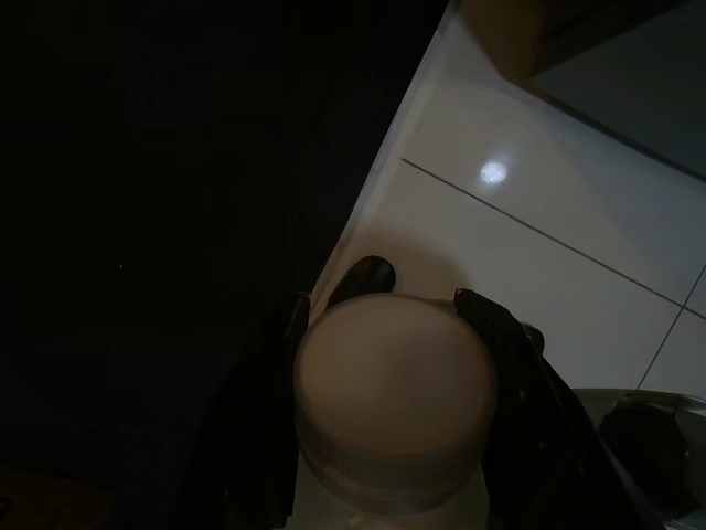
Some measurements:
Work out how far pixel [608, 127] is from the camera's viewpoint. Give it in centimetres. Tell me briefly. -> Roughly 69 cm.
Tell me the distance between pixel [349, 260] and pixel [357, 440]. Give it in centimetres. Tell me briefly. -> ~60 cm
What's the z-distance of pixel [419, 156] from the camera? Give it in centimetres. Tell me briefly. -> Roughly 67 cm from the viewpoint.
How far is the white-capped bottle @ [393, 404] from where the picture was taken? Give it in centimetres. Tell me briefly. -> Its depth is about 7 cm.
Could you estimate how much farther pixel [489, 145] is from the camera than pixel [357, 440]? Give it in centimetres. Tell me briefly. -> Approximately 59 cm.
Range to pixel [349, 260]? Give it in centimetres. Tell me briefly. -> 67 cm, roughly.
